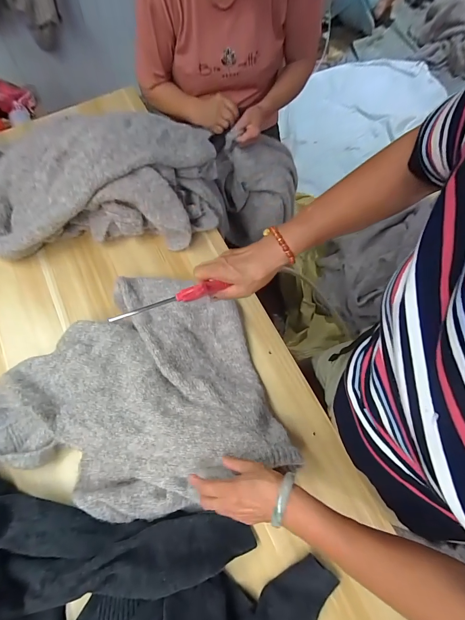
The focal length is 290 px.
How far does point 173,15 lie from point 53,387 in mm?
831

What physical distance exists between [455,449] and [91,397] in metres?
0.503

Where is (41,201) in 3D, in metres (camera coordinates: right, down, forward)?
(-0.422, -0.222, 0.650)

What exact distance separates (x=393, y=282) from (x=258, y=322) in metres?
0.342

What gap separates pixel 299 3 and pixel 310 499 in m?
0.998

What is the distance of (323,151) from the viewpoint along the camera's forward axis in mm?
1915

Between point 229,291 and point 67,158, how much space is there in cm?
46.1

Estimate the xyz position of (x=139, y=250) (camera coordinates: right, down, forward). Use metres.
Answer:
(-0.223, -0.123, 0.697)

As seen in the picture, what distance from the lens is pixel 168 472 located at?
0.421m

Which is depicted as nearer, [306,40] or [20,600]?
[20,600]

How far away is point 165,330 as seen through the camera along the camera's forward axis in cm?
55.0

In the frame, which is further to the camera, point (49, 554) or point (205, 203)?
point (205, 203)

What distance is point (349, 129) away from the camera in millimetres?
1966

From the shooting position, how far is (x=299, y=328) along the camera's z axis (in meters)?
1.374

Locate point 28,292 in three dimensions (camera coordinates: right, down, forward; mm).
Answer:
(-470, -30, 637)

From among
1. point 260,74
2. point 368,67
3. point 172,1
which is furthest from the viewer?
point 368,67

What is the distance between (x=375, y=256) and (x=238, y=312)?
89.4 centimetres

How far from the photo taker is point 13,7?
4.124 ft

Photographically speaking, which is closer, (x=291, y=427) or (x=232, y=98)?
(x=291, y=427)

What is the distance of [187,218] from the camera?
2.206 feet

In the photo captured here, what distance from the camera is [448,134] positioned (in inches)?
12.99

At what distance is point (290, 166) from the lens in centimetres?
103.1

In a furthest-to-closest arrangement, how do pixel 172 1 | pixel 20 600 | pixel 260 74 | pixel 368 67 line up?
pixel 368 67, pixel 260 74, pixel 172 1, pixel 20 600
